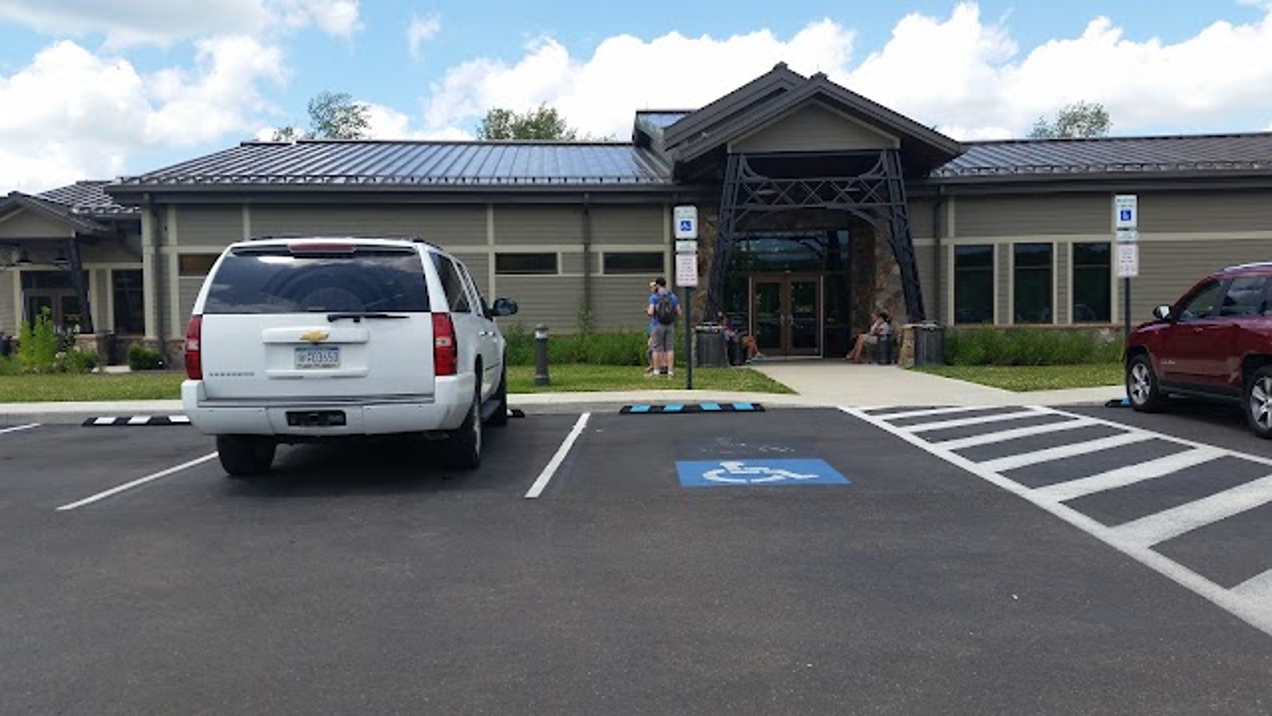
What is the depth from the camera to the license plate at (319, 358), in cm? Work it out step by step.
Edge pixels: (294, 358), (340, 357)
Actual size parallel to the image plane ≈ 35.5 cm
Size in pixels = sqrt((340 - 294)^2 + (358 - 357)^2) = 46 px
Focal length ≈ 960 px
Depth = focal length * actual size / size in pixels = 960 * 35.5 / 46 = 740.9 cm
